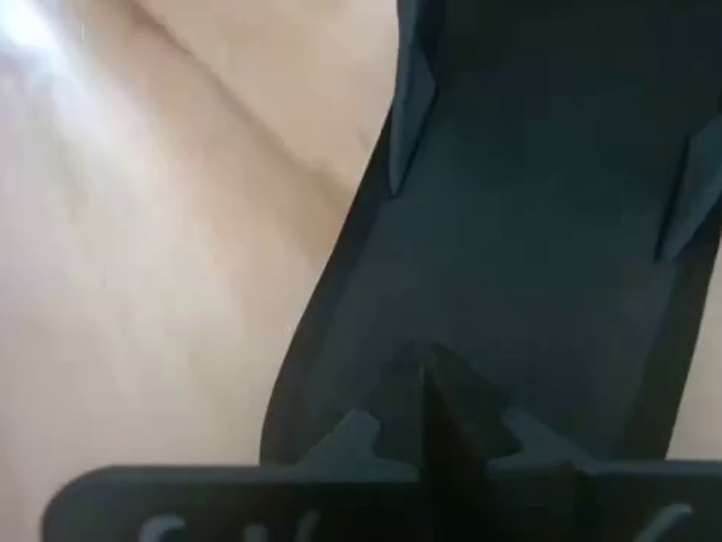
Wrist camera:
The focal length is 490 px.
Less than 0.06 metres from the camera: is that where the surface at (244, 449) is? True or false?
false
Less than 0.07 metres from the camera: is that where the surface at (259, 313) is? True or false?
false
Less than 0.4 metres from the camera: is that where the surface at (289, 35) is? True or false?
true
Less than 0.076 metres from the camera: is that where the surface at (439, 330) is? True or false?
false
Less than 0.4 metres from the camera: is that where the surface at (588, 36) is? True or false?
true
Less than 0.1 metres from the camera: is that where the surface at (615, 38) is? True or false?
false
